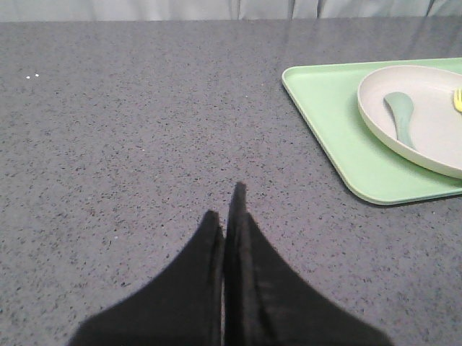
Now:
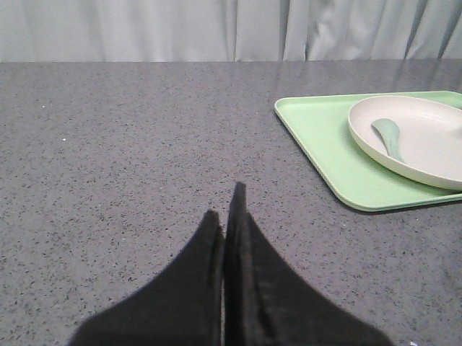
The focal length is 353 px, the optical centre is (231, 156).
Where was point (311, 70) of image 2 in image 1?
[323, 30]
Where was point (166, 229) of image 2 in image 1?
[162, 226]
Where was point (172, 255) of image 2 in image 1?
[168, 256]
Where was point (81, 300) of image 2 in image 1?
[71, 308]
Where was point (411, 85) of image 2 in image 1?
[432, 49]
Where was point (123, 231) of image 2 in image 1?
[115, 228]
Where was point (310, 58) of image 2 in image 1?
[323, 15]
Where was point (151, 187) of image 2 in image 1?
[145, 175]
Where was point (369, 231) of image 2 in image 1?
[382, 227]
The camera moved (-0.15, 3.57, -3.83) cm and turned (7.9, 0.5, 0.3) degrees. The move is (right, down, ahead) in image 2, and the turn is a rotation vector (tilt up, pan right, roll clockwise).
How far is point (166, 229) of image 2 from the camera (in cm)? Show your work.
In image 1: (162, 226)
Lens distortion: small
Without the rotation = (162, 226) rotated by (-7.9, -0.5, -0.3) degrees = (157, 279)
Parallax in y = 279 - 229 = 50 px
Pixels from centre = 279 - 156 = 123 px
Depth = (focal length × move down - pixels from centre × move ahead) / parallax = (353 × 3.57 - 123 × (-3.83)) / 50 = (1260.21 - (-471.09)) / 50 = 1731.3 / 50 = 34.6 cm
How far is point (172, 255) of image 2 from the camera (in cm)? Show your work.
In image 1: (168, 256)
Lens distortion: small
Without the rotation = (168, 256) rotated by (-7.9, -0.5, -0.3) degrees = (162, 312)
Parallax in y = 312 - 255 = 57 px
Pixels from centre = 312 - 156 = 156 px
Depth = (focal length × move down - pixels from centre × move ahead) / parallax = (353 × 3.57 - 156 × (-3.83)) / 57 = (1260.21 - (-597.48)) / 57 = 1857.69 / 57 = 32.6 cm
